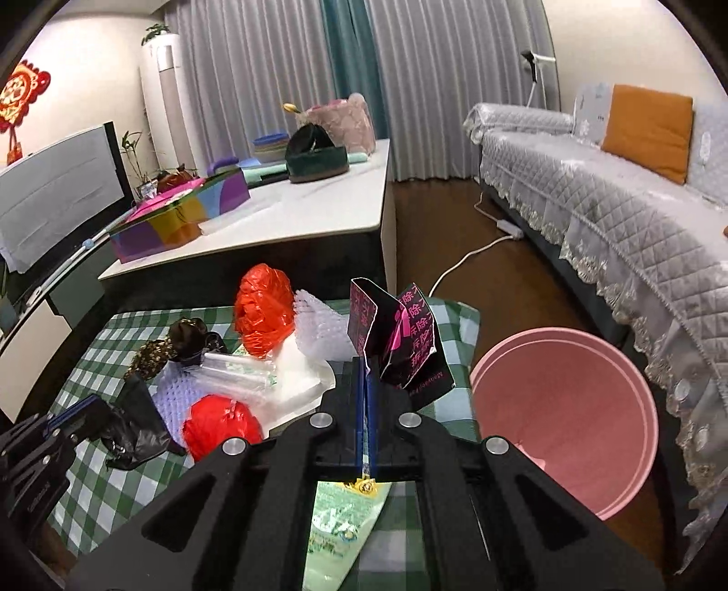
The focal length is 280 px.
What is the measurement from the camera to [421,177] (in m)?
1.996

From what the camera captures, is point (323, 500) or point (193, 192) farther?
point (193, 192)

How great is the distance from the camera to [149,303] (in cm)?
40.7

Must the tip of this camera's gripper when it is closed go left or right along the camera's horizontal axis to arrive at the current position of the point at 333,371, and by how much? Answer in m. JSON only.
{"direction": "left", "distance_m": 0.027}

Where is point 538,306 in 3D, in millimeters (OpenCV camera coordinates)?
(521, 23, 722)

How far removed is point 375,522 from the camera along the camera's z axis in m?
0.149

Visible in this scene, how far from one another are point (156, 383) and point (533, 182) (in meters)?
1.139

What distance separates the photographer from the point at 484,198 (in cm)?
148.9

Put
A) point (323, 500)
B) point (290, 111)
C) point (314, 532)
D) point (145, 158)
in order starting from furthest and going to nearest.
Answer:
point (145, 158) → point (290, 111) → point (323, 500) → point (314, 532)

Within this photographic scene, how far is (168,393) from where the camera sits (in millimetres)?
243

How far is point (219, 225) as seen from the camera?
39.6 centimetres

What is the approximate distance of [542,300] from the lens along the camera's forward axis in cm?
73.7

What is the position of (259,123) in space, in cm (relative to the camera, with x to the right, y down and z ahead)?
(-81.8, -137.5, 176.8)

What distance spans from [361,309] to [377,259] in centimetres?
18.6

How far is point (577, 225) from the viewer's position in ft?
1.868

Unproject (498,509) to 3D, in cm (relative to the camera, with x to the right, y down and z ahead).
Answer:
(3.2, 5.1, 4.7)

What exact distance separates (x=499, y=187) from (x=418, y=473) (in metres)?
1.389

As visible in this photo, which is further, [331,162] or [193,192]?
[331,162]

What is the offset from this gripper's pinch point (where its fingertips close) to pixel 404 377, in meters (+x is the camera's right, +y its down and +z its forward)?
(0.016, -0.003, -0.014)

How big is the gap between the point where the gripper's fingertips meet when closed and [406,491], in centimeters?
11.3

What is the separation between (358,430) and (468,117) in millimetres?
1816

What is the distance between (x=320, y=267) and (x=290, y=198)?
8.32 inches

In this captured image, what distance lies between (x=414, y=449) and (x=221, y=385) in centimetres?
20.9

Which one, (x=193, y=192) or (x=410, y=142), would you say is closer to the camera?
(x=193, y=192)

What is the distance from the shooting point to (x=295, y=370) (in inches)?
8.97

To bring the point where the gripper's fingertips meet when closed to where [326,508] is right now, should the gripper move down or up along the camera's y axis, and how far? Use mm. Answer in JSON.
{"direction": "down", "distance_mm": 108}

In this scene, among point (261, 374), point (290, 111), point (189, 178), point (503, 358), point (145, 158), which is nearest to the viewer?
point (261, 374)
